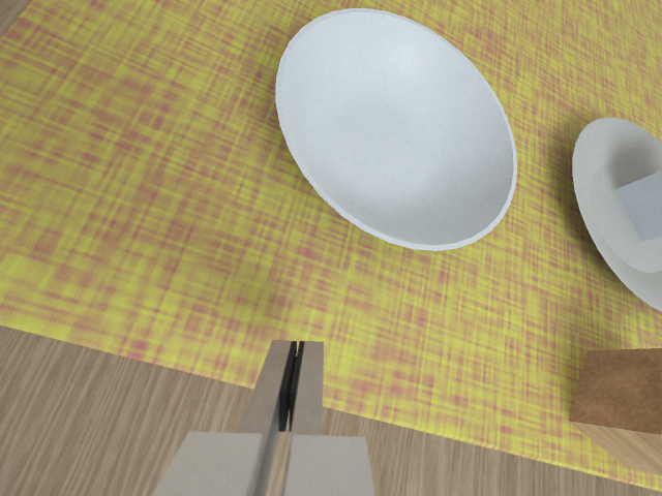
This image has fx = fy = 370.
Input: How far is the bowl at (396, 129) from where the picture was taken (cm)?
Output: 25.2 cm
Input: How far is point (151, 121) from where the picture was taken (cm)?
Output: 19.8 cm
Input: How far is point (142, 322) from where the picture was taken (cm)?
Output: 16.9 cm
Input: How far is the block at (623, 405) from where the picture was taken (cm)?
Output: 21.5 cm
